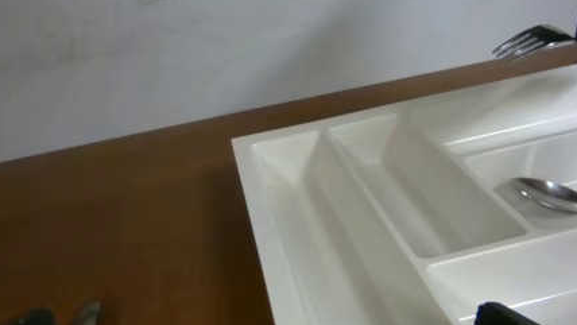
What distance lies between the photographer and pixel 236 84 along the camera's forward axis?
60.4cm

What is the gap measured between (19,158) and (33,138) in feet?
0.122

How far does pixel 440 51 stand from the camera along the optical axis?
647mm

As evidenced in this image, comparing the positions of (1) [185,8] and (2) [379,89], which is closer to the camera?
(1) [185,8]

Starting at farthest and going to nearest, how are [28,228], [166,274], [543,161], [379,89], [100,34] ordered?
[379,89]
[100,34]
[28,228]
[543,161]
[166,274]

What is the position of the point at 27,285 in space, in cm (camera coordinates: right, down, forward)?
(-22.6, 10.6, 36.3)

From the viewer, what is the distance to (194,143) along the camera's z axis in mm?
555

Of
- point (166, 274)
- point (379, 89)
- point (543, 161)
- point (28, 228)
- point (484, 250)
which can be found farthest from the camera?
point (379, 89)

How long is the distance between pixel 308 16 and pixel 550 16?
368mm

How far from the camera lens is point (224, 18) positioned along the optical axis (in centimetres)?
56.4

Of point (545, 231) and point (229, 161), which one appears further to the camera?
point (229, 161)

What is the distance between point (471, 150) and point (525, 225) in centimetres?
17.8

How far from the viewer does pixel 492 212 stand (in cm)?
31.5

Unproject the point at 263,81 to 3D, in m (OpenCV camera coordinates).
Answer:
(-0.035, -0.112, 0.612)

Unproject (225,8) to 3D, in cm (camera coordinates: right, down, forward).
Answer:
(-8.1, -19.6, 55.9)

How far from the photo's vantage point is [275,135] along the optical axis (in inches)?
17.36

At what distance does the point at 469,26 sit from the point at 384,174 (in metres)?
0.327

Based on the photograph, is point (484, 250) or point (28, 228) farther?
point (28, 228)

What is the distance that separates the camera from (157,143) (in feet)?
1.862

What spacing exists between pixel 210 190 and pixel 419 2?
15.36 inches

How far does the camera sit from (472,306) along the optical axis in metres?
0.286

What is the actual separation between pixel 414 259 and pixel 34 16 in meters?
0.506

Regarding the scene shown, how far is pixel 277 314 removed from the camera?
0.814 ft
